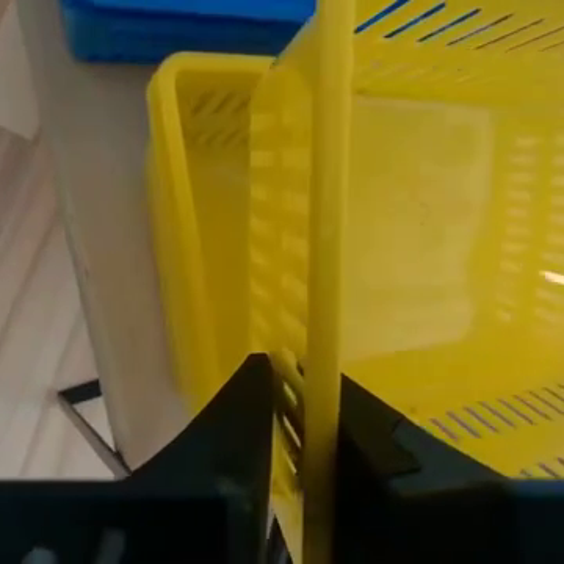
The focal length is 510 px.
Carrying the blue basket at pixel (159, 38) to the yellow basket at pixel (497, 204) means a horizontal move to the right in the frame.
The way the blue basket at pixel (159, 38) must go, vertically in the frame, to land at the yellow basket at pixel (497, 204) is down.
